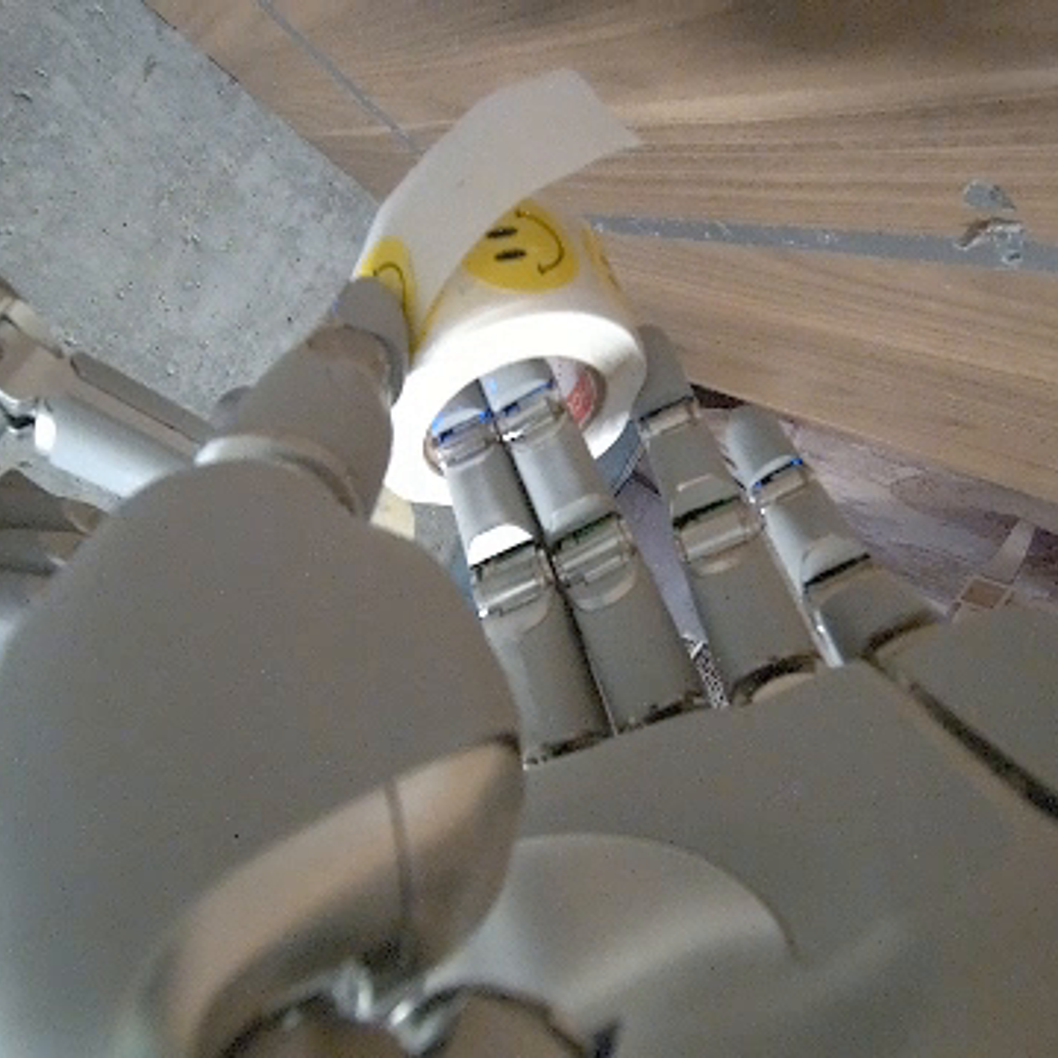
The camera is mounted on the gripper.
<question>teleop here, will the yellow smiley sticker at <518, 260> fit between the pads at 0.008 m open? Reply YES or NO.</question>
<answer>NO</answer>
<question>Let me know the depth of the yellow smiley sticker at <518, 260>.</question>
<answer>0.137 m</answer>
